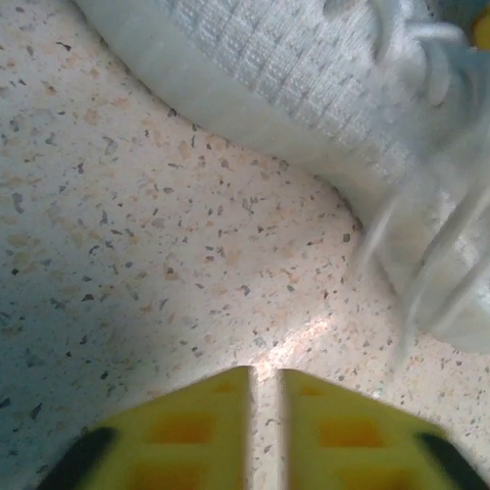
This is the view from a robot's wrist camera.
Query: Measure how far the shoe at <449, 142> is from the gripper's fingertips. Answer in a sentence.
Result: The shoe at <449, 142> sits 78 mm from the gripper's fingertips.
